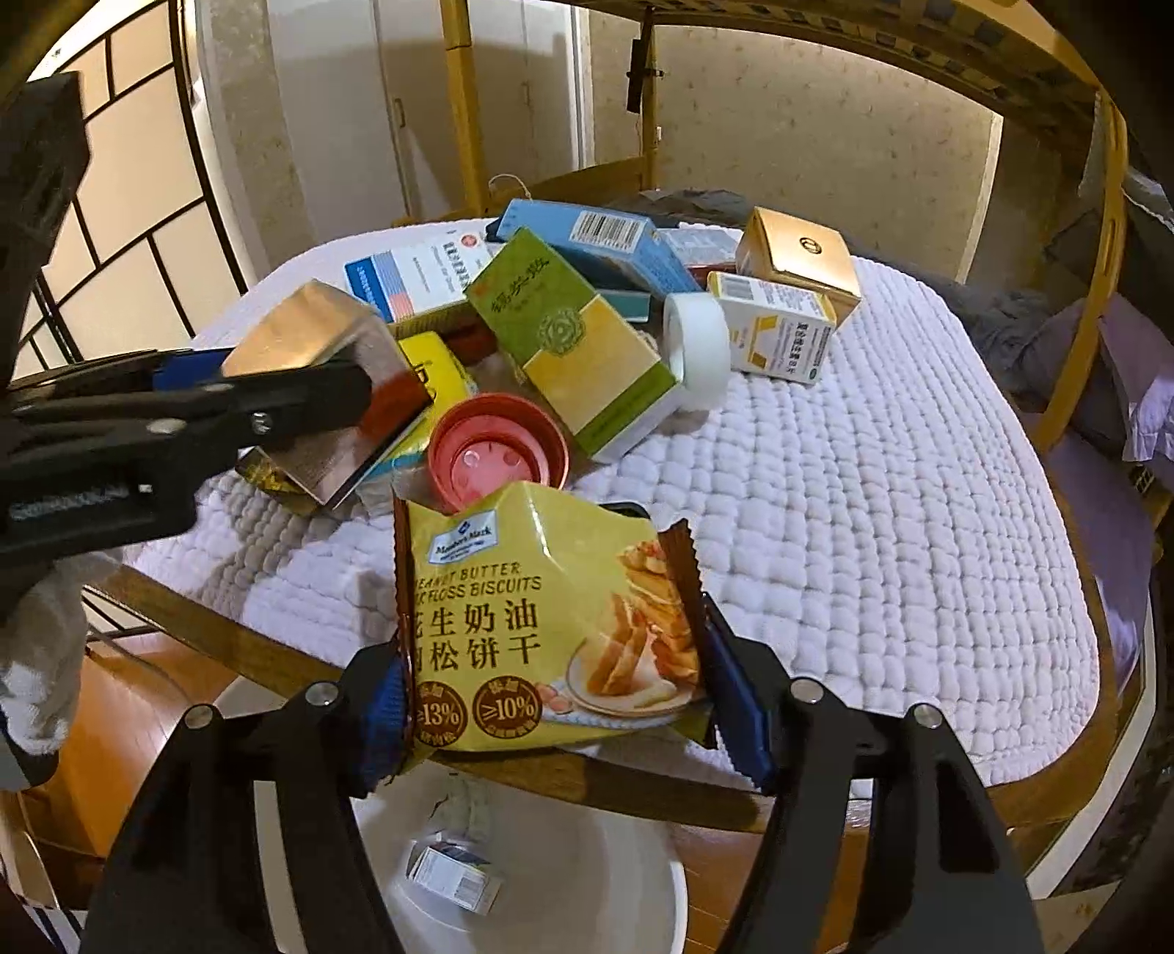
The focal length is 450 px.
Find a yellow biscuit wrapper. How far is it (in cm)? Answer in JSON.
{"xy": [544, 617], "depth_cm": 8.7}
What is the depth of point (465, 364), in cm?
21.6
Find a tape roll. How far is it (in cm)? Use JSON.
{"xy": [698, 337], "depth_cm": 15.0}
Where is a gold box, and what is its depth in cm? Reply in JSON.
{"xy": [800, 257], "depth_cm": 19.0}
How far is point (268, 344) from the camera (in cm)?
11.0
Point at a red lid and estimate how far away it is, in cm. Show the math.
Pixel: (500, 451)
Endpoints: (426, 462), (559, 431)
Size in pixels = sqrt((559 - 426)**2 + (462 - 431)**2) = 137 px
Physical size ~ 4.7 cm
Distance from the camera = focal length * physical size / size in pixels = 450 * 4.7 / 137 = 15.4 cm
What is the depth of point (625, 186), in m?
1.76
